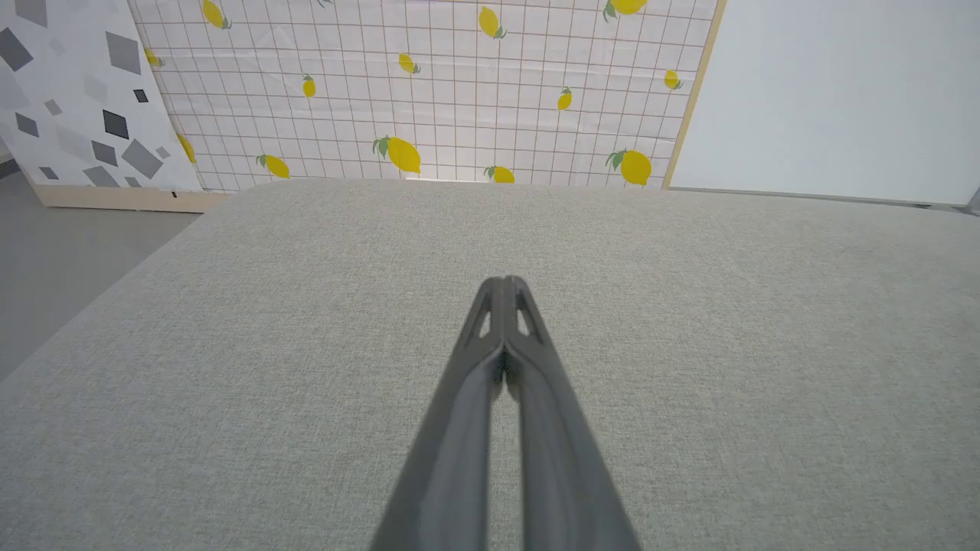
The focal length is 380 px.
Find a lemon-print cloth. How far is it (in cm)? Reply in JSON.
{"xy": [485, 92], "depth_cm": 79.6}
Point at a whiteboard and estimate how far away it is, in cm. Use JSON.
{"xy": [838, 109], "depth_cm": 90.0}
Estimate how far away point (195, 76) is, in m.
0.791
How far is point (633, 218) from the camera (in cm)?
36.7
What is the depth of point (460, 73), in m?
0.776
